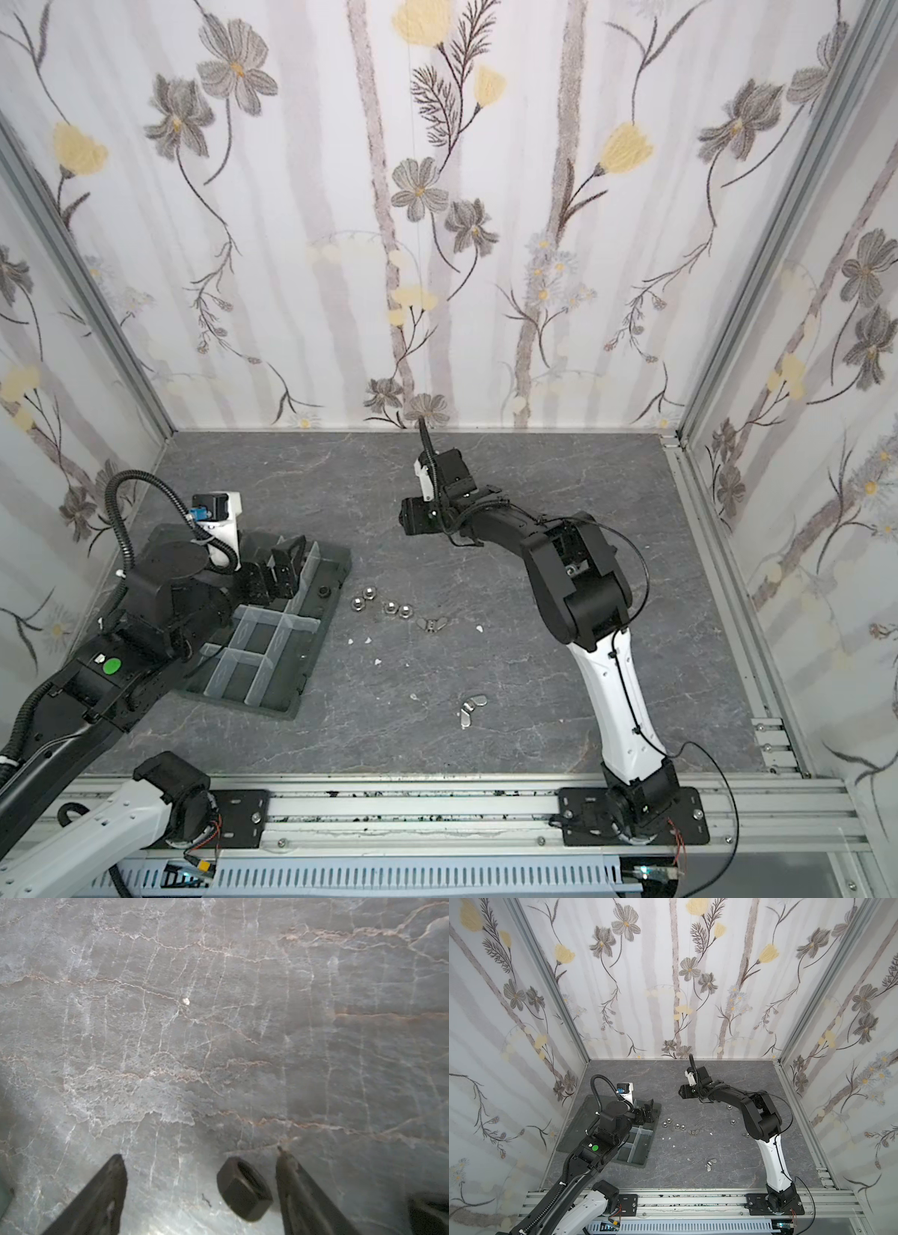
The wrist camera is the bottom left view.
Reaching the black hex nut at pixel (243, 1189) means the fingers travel 0.02 meters to the right, 0.01 meters down and 0.00 meters back.
